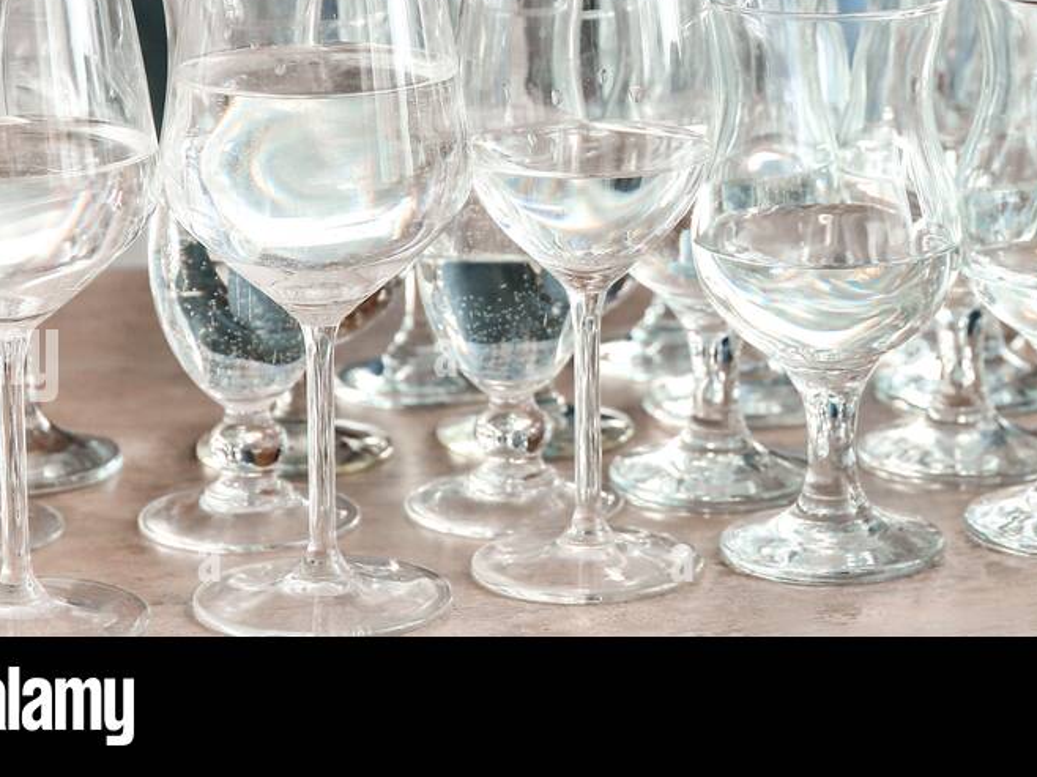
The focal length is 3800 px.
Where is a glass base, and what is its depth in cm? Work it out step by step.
Location: (323, 599)
Endpoints: (196, 604), (449, 594)
Apparent size = sqrt((449 - 196)**2 + (604 - 594)**2) = 253 px
True size ~ 7.3 cm
Depth = focal length * true size / apparent size = 3800 * 7.3 / 253 = 109.6 cm
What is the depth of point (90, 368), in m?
1.322
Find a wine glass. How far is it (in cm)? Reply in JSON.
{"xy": [314, 169], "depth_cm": 106.1}
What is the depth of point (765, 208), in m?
1.115
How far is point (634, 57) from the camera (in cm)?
110.1
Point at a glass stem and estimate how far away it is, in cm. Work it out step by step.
Location: (13, 465)
Endpoints: (7, 328), (19, 604)
Apparent size = sqrt((19 - 7)**2 + (604 - 328)**2) = 276 px
True size ~ 7.9 cm
Depth = focal length * true size / apparent size = 3800 * 7.9 / 276 = 108.8 cm
